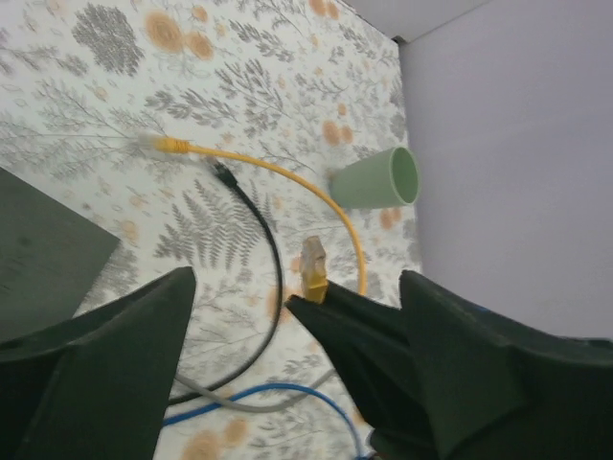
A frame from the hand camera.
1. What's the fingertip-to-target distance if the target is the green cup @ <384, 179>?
~34 cm
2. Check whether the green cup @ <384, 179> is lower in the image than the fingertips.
no
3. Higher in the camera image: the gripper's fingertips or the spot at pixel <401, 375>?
the gripper's fingertips
